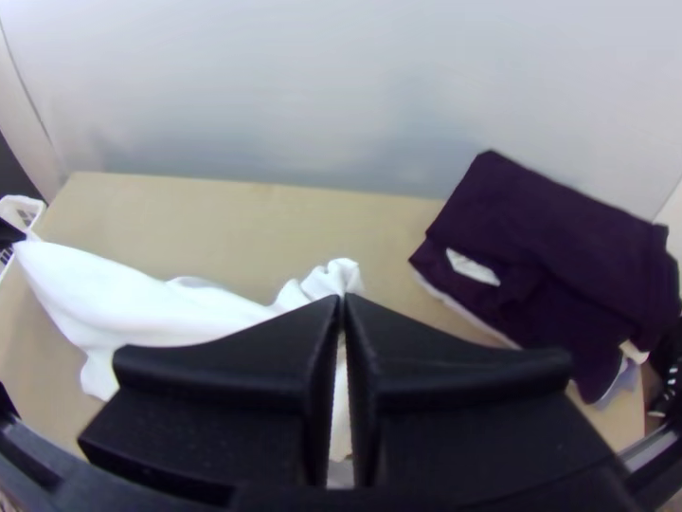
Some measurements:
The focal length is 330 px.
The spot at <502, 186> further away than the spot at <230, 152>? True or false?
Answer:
False
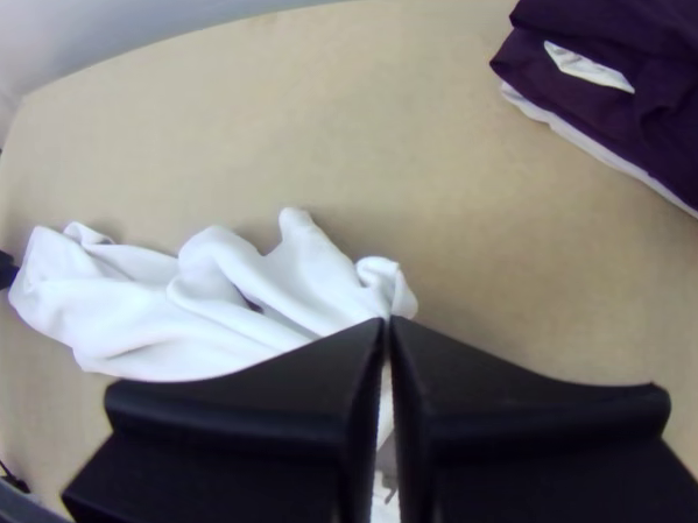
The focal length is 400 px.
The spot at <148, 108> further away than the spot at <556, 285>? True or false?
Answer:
True
